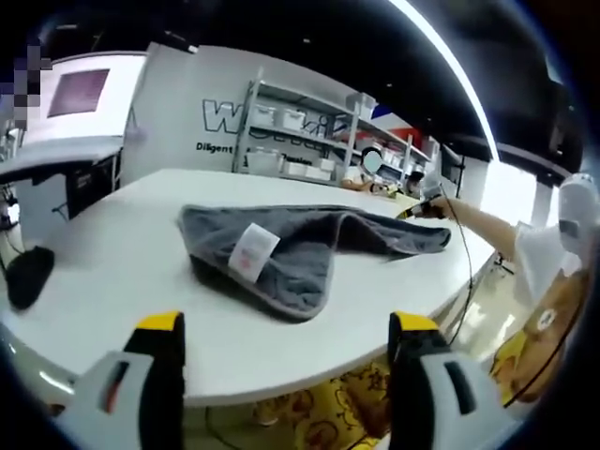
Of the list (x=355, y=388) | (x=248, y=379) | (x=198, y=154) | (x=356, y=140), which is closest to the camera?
(x=248, y=379)

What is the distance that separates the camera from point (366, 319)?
17.8cm

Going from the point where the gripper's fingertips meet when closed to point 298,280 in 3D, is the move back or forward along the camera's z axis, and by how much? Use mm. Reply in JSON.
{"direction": "forward", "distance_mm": 65}

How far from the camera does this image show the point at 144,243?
21.9cm

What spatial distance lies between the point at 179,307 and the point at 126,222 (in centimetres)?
24.4

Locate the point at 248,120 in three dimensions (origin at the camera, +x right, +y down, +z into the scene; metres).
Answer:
(-0.522, -1.176, 1.948)

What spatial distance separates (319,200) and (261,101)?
2.43 metres

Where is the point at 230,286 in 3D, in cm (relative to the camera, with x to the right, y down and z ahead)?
(-6.8, 6.4, 19.2)

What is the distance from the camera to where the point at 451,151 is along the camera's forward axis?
5.146 feet

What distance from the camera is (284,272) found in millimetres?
184

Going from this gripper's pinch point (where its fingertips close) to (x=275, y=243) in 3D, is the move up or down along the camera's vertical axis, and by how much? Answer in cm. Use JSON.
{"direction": "up", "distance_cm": 3.5}

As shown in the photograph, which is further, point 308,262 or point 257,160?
point 257,160

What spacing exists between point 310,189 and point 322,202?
288 millimetres

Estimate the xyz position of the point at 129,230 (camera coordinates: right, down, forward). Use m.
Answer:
(-0.272, 0.008, 0.239)

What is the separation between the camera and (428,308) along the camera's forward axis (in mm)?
200

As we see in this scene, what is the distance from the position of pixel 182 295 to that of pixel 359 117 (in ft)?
10.37

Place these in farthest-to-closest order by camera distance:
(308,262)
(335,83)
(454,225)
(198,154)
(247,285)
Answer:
(335,83) → (198,154) → (454,225) → (308,262) → (247,285)

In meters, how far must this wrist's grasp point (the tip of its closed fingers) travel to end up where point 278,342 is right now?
0.05

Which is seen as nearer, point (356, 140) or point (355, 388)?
point (355, 388)

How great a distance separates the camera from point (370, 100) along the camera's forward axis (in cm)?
255.4

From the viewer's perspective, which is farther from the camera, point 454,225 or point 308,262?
point 454,225

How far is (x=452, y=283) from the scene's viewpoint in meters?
0.27

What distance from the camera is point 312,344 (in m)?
0.14

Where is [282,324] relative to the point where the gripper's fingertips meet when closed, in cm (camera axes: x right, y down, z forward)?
(-0.9, 3.7, 3.2)

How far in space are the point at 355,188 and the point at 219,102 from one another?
2.16 m

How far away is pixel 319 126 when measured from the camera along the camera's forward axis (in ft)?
9.81

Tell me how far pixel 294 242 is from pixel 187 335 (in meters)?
0.21
